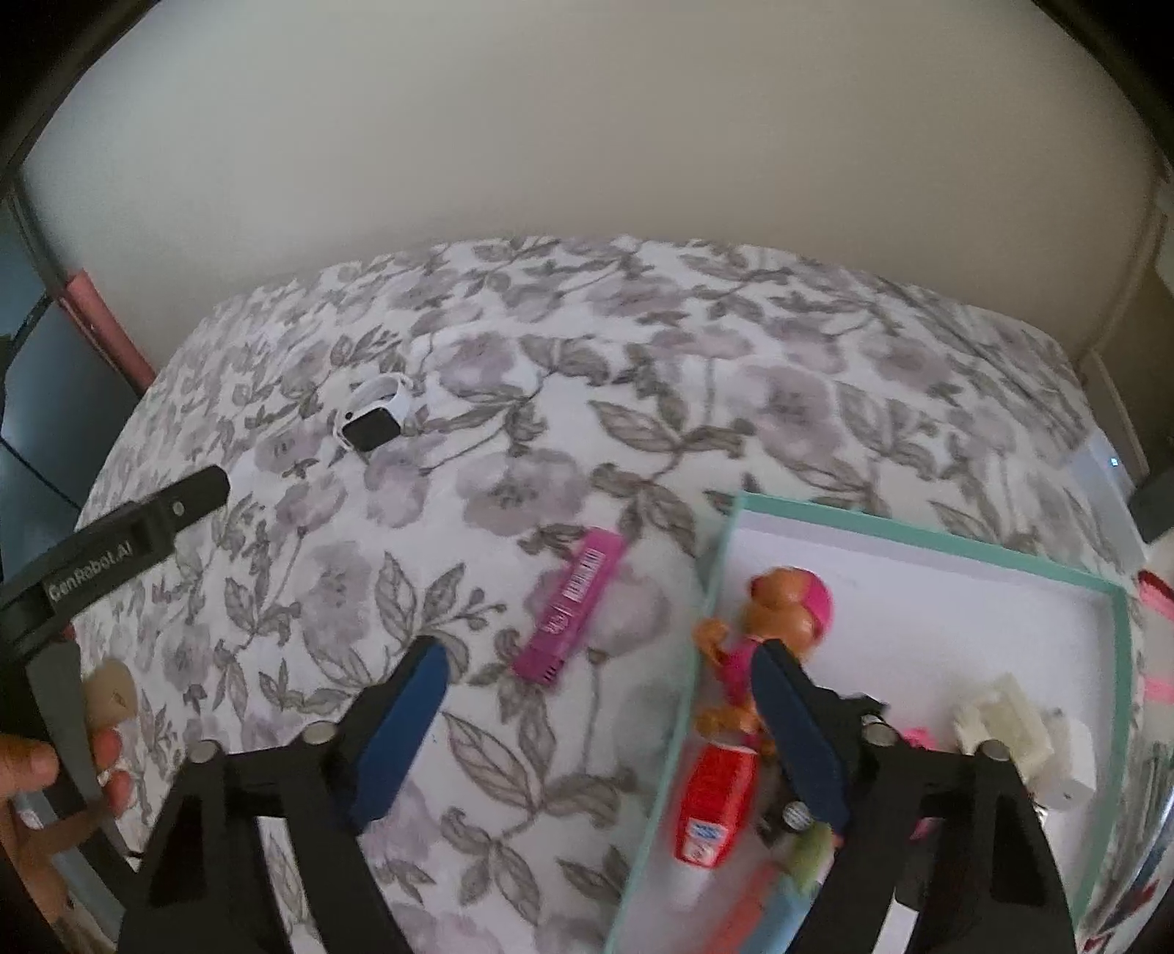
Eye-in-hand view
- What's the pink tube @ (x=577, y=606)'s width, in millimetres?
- 22 millimetres.
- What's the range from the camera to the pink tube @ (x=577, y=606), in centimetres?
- 20.7 centimetres.
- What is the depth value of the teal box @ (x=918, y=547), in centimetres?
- 18.5 centimetres.
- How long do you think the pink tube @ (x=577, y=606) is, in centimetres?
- 8.3 centimetres.
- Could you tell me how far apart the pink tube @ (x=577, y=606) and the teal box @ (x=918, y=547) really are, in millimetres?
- 175 millimetres.
